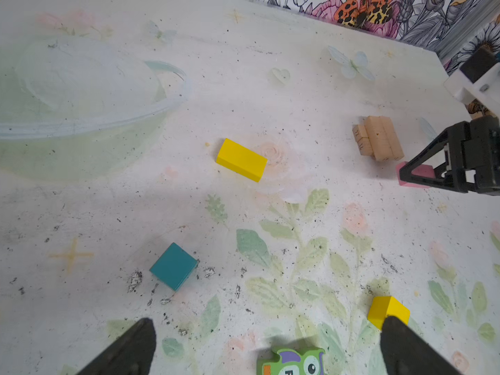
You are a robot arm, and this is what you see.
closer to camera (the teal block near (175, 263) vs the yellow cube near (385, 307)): teal block
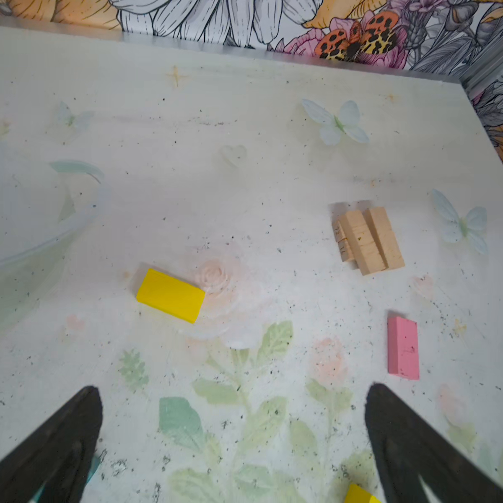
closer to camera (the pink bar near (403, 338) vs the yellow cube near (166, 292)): yellow cube
